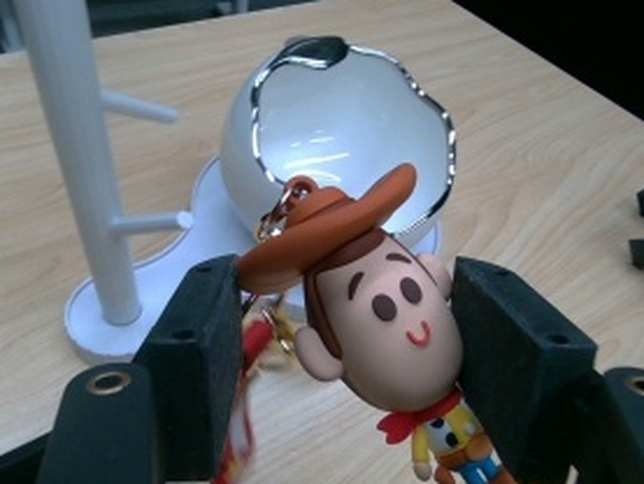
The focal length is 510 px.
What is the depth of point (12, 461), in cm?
6.4
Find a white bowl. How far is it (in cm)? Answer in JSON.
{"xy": [333, 119], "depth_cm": 34.4}
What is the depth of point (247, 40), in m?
0.495
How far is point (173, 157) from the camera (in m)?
0.374
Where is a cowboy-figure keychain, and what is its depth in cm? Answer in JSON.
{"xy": [377, 340], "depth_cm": 9.3}
